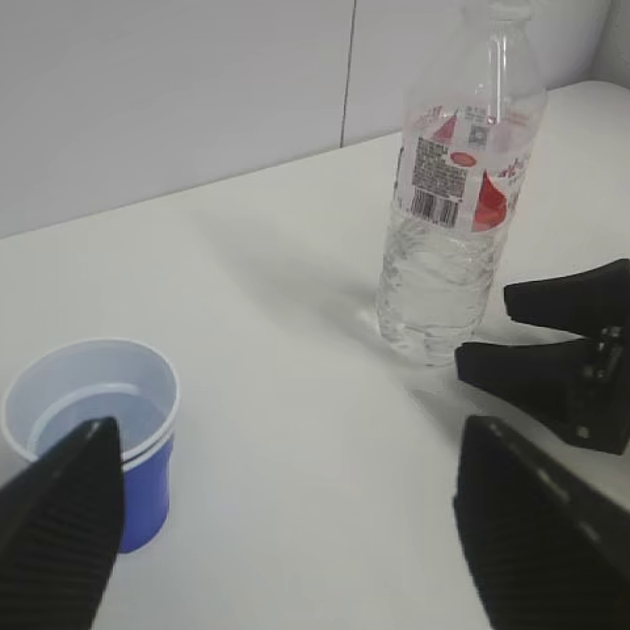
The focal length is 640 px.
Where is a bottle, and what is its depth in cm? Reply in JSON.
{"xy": [474, 114], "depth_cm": 31.2}
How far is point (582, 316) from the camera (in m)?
0.384
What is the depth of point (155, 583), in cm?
30.0
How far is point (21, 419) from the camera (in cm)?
27.1
